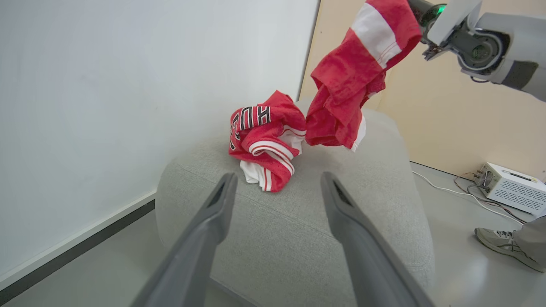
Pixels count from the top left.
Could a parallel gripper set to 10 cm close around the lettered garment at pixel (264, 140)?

no

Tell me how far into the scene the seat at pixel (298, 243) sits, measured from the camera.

33.1 cm

